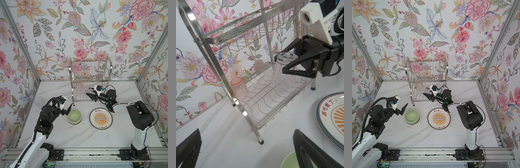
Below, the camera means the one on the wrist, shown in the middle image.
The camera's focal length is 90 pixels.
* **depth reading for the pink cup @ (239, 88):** 16.5 inches
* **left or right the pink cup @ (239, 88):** Left
